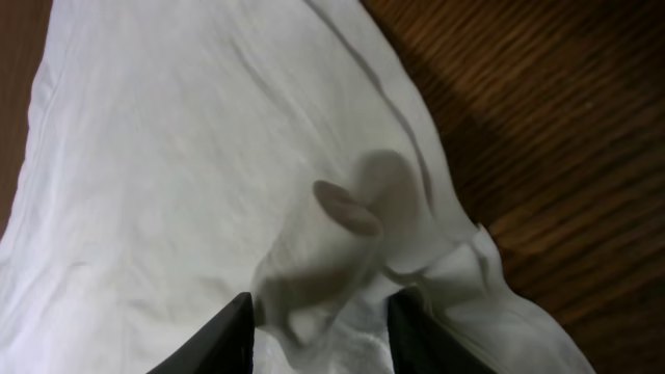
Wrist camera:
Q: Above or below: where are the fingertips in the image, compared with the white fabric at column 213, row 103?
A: In the image, the fingertips are below the white fabric at column 213, row 103.
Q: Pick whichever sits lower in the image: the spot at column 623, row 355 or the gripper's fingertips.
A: In the image, the spot at column 623, row 355 appears lower than the gripper's fingertips.
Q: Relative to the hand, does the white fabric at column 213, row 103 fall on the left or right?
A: My answer: left.
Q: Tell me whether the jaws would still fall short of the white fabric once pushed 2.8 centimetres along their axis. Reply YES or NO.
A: YES
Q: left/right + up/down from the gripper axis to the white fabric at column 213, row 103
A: You'd move 4.6 centimetres left and 4.6 centimetres up.
